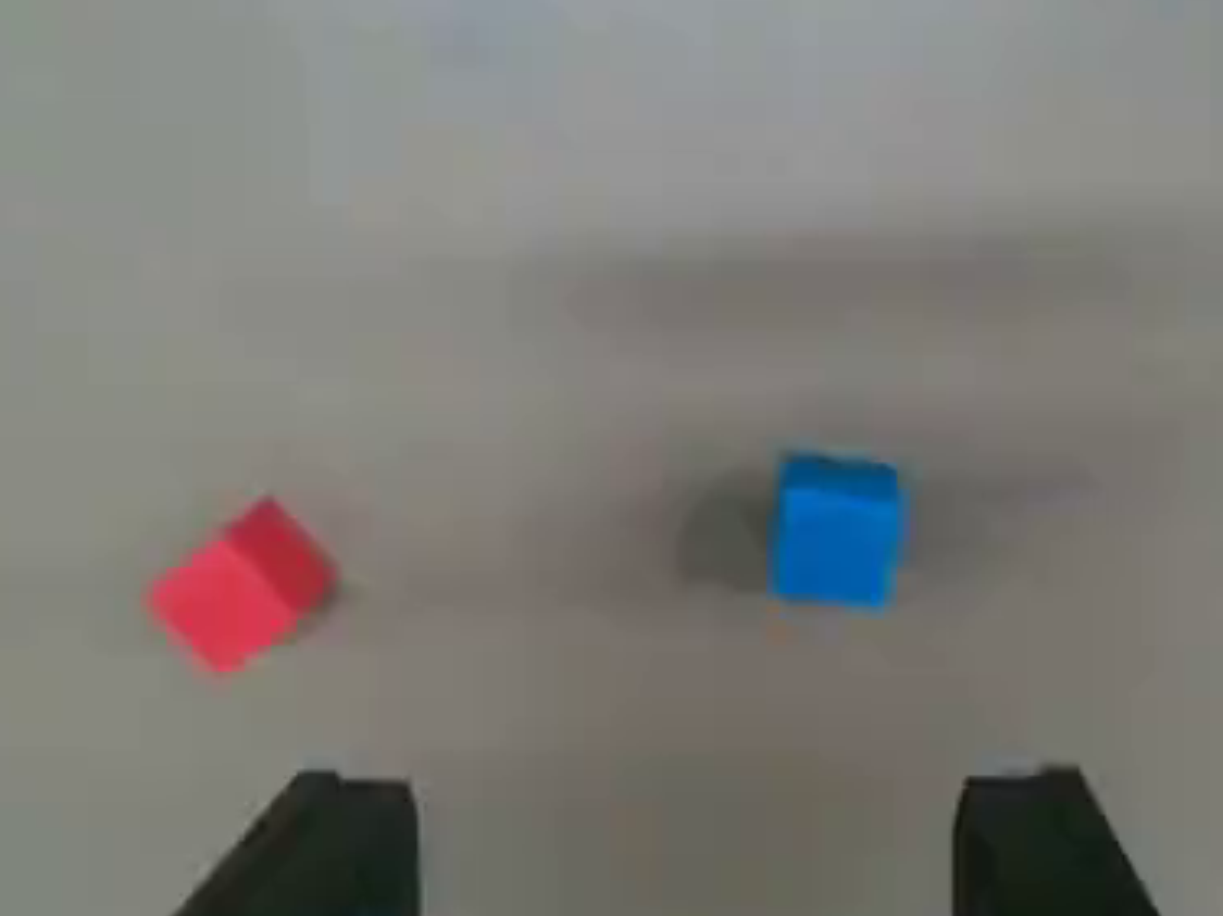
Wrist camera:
The red block seen at (239, 588) is roughly 0.05 m across.
Along the camera's viewing axis, the blue block seen at (833, 529) is 0.37 m out.
From the lens, the red block seen at (239, 588) is about 0.37 m away.
